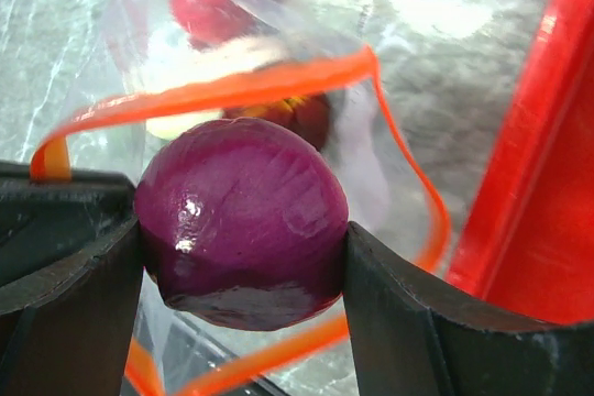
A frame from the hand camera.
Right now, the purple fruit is 3.1 cm from the gripper tips.
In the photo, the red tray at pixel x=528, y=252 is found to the right of the gripper.
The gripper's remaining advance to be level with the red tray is 4.1 cm.
